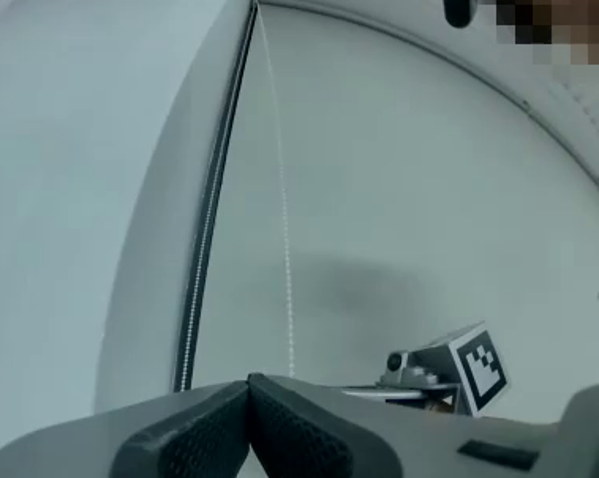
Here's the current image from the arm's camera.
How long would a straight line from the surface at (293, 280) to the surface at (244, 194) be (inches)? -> 6.6
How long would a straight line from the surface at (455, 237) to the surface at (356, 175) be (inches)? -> 10.1
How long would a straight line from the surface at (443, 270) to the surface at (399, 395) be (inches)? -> 14.1
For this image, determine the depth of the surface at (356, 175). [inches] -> 19.0
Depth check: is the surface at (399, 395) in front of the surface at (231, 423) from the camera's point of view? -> no
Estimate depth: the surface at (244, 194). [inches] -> 15.9
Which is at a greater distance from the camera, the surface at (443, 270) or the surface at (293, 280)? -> surface at (443, 270)
